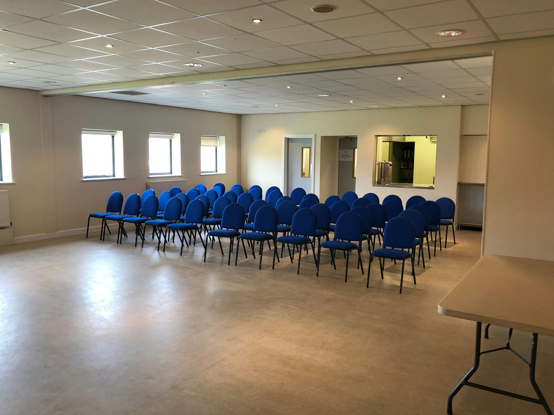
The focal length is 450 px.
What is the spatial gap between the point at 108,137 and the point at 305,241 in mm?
6537

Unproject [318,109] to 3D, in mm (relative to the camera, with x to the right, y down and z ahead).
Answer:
(1173, -2759, 12744)

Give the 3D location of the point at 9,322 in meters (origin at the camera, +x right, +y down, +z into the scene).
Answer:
(-2.89, 1.25, 4.89)

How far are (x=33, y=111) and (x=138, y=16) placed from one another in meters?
6.30

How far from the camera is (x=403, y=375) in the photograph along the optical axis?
3803 millimetres

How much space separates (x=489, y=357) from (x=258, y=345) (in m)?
2.15

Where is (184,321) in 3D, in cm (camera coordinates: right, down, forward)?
(-102, 125, 498)

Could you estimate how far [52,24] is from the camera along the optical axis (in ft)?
15.4

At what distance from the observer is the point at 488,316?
8.90 feet

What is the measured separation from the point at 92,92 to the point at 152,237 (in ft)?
10.6

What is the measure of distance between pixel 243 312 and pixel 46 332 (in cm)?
207

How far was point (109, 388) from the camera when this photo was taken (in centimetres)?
354

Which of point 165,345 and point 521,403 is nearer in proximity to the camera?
point 521,403

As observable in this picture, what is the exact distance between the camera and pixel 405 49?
5511 millimetres

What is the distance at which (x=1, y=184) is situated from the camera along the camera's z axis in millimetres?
9072

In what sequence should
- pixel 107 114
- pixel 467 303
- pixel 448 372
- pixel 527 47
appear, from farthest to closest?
pixel 107 114 → pixel 527 47 → pixel 448 372 → pixel 467 303

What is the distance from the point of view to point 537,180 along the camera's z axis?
16.2ft

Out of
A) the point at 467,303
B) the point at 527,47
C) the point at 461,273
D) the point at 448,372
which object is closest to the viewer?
the point at 467,303

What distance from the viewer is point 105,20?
179 inches

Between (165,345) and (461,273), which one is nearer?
(165,345)

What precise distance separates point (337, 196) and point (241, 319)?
5.36 m

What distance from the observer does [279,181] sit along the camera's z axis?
47.3 ft

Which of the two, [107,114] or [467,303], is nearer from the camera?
[467,303]
